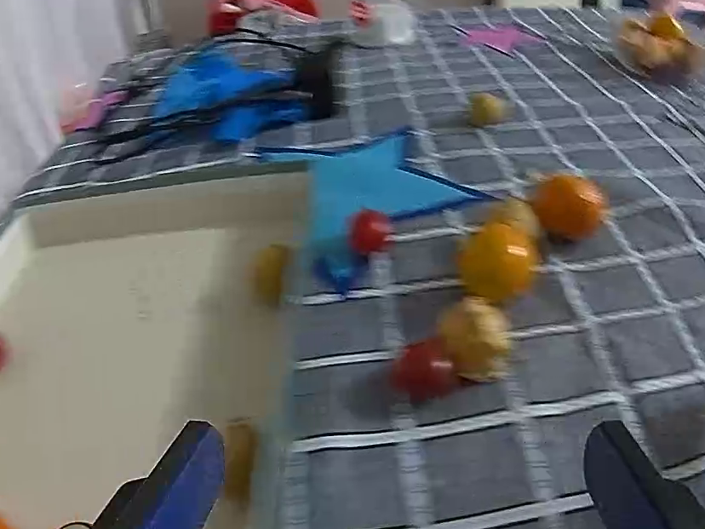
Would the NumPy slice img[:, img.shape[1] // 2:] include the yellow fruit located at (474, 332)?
yes
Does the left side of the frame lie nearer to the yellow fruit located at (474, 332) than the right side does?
no
